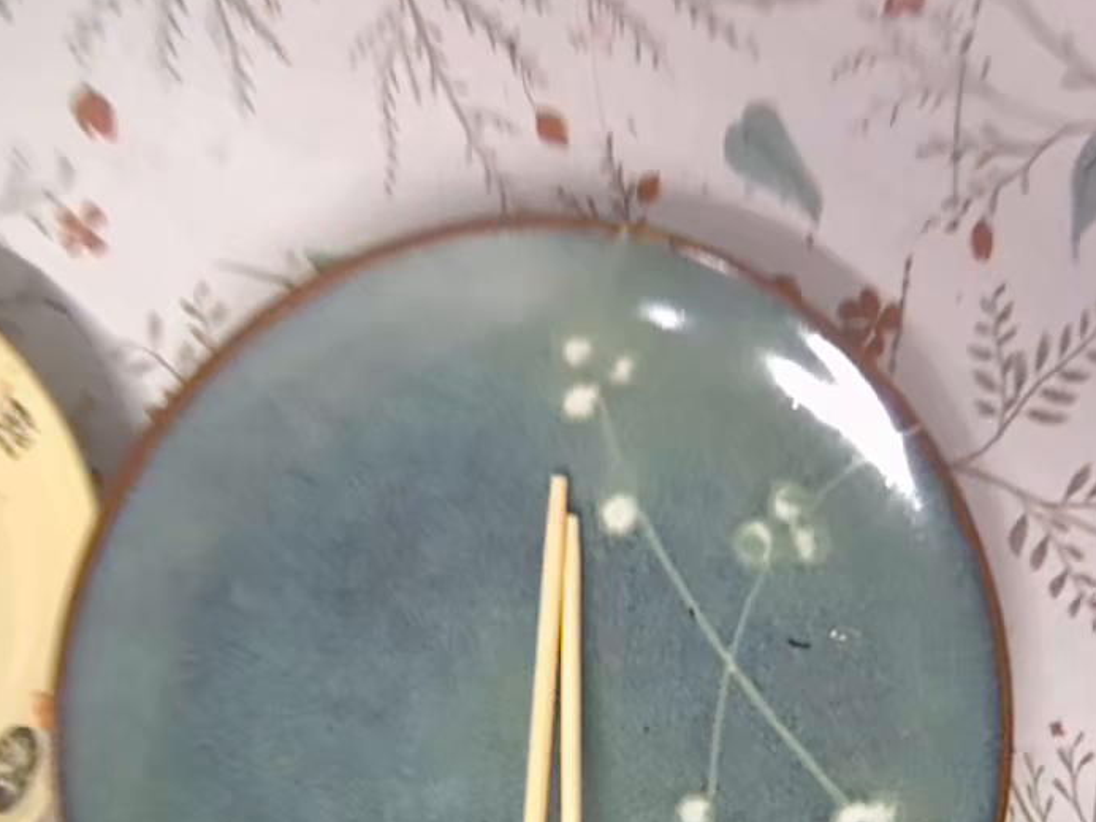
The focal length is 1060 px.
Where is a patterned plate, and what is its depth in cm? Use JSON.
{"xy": [293, 699], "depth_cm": 25.0}
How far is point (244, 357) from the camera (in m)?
0.23
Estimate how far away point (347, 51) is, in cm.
26.5
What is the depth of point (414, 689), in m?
0.26
